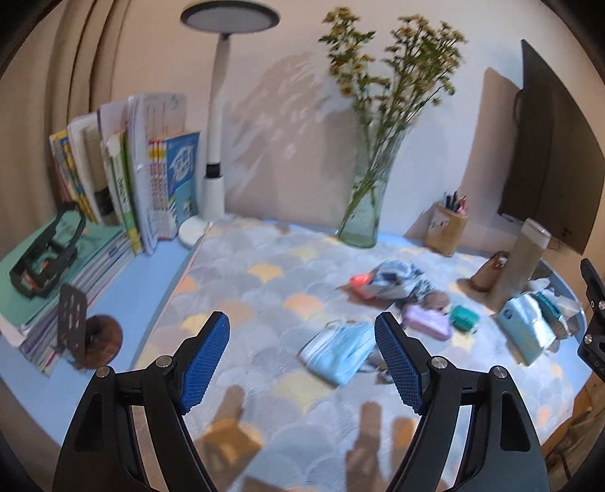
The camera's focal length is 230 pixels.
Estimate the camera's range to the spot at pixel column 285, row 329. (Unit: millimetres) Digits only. 282
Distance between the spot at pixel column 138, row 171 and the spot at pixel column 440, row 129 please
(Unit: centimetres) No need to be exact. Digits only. 63
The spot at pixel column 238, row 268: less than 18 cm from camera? no
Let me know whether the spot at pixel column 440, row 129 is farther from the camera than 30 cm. yes
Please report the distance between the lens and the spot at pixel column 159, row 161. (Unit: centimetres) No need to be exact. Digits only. 33
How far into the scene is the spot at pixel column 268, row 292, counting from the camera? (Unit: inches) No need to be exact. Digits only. 13
